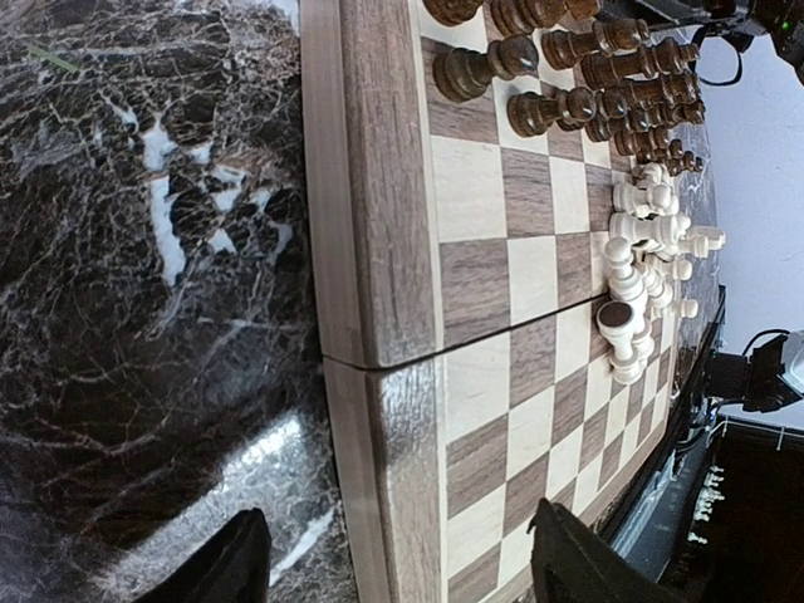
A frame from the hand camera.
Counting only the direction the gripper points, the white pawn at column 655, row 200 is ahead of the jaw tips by 0.12 meters.
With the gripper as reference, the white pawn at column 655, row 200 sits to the right.
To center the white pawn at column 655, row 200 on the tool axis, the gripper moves 0.12 meters to the right and 0.06 meters up.
